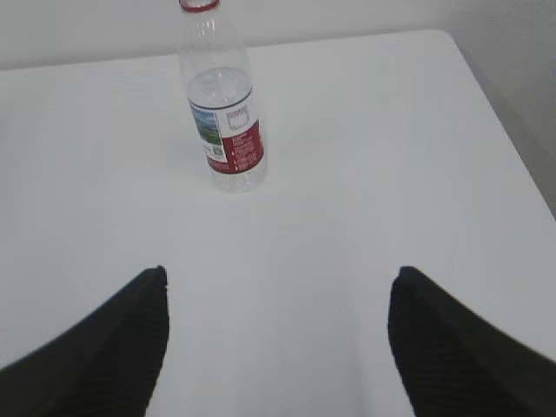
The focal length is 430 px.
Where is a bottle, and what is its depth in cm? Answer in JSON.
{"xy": [213, 52], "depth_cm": 35.3}
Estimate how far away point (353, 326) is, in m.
0.370
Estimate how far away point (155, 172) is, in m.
0.506
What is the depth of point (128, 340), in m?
0.089
